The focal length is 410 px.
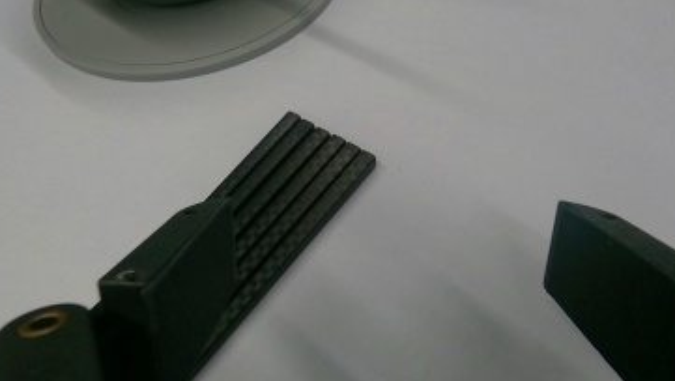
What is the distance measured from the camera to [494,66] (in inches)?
6.71

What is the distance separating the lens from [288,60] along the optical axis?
182mm

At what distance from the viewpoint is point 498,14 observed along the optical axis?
0.617 ft

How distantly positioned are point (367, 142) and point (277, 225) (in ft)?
0.15

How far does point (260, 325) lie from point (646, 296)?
9.6 centimetres

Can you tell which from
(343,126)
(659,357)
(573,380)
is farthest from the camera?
(343,126)

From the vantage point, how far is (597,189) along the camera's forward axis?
0.14m

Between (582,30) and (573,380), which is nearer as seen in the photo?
(573,380)

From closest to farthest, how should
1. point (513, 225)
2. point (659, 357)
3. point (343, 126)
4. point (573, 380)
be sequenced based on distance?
point (659, 357) < point (573, 380) < point (513, 225) < point (343, 126)

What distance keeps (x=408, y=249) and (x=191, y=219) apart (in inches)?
2.89

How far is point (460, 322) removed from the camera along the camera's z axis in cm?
11.8

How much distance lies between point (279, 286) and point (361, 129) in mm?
67

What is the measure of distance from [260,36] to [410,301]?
0.440 feet

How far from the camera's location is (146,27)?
0.19m

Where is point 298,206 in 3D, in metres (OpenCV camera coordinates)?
(-0.013, 0.005, 0.137)

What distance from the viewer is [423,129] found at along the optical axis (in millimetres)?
156

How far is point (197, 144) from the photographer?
16.0cm

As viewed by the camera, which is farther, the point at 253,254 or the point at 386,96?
the point at 386,96

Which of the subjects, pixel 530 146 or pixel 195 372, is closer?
pixel 195 372

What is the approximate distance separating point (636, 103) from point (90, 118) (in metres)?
0.22

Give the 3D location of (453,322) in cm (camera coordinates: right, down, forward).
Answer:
(3.4, 3.9, 11.8)

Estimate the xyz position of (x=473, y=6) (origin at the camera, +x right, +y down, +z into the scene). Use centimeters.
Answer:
(6.6, -8.8, 19.2)

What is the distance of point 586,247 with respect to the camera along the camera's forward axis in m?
0.08
